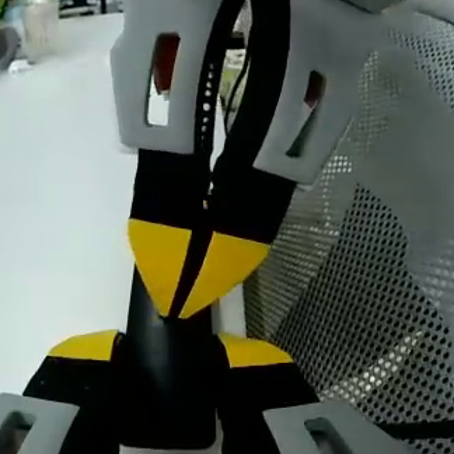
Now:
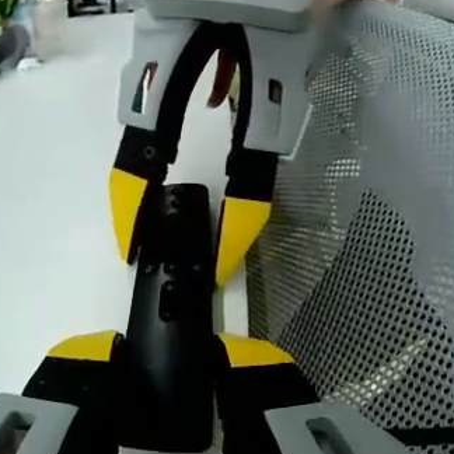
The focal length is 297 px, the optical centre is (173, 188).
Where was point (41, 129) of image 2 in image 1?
[33, 131]
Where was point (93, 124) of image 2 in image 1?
[85, 125]
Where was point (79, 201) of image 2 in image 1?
[72, 201]
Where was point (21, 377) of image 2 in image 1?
[22, 377]
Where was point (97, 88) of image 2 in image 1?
[88, 90]
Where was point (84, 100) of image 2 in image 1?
[76, 101]
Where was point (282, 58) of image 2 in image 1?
moved
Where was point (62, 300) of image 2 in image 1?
[58, 301]
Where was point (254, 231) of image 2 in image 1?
moved
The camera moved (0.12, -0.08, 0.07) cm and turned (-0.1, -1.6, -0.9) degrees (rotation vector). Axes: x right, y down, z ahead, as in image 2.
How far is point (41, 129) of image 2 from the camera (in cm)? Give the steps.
In image 1: (33, 131)
Lens distortion: too large to triangulate
Depth by eye ≈ 29.1 cm
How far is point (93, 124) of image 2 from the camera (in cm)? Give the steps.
In image 1: (85, 125)
Lens distortion: small
Without the rotation = (85, 125) rotated by (0.1, 1.6, 0.9) degrees = (95, 124)
Parallax in x = 95 − 93 = 2 px, too small to triangulate
Depth by eye ≈ 29.7 cm
